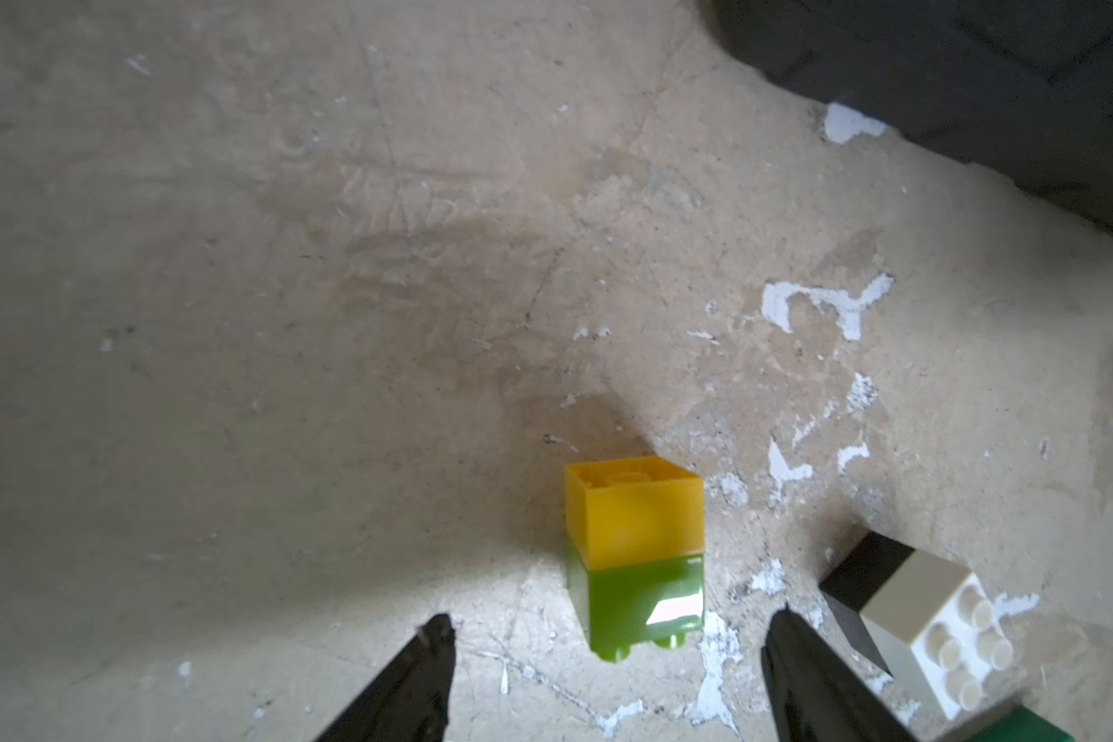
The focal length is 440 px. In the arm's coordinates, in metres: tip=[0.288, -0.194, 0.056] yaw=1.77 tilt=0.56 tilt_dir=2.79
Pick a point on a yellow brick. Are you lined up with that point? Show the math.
Yellow brick: pixel (632, 502)
Spot straight below the gripper: (603, 607)
Error right in the image ~ 0.007 m
Error up in the image ~ 0.025 m
Image right, in the arm's axes = (cos(yaw), sin(yaw)) = (cos(1.77), sin(1.77)) = (-0.198, 0.980)
Image up, in the arm's axes = (-sin(yaw), cos(yaw)) = (-0.980, -0.198)
Move = error right * image right + error up * image up = 0.007 * (-0.198, 0.980) + 0.025 * (-0.980, -0.198) = (-0.026, 0.002) m
Target = tip + move = (0.288, -0.194) + (-0.026, 0.002) = (0.262, -0.192) m
Length of the move = sqrt((-0.026)**2 + 0.002**2) = 0.026 m
Lined up (within 0.02 m)? 0.026 >= 0.02, so no
